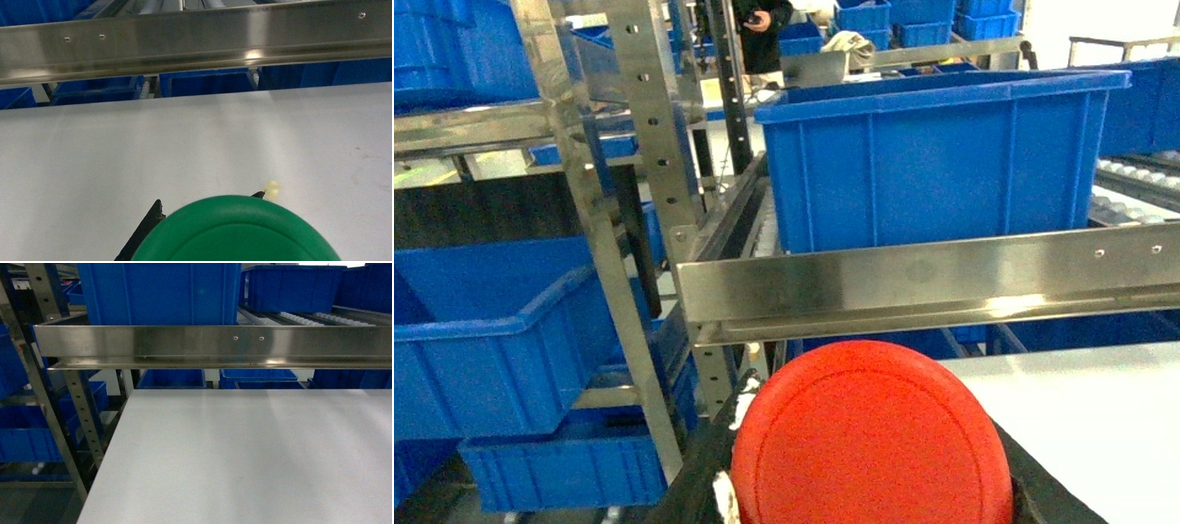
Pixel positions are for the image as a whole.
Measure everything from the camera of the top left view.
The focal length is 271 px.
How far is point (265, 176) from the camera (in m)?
0.41
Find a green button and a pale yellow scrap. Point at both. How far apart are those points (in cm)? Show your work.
Green button: at (239, 253), depth ≈ 7.2 cm
Pale yellow scrap: at (270, 189), depth ≈ 39.9 cm
Difference in the image plane ≈ 12.4 cm
Depth difference = 39.9 - 7.2 = 32.7 cm
Distance = √(difference in the image plane² + depth difference²) = √(12.4² + 32.7²) = 35.0 cm
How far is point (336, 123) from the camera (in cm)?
47.9
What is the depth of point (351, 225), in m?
0.35
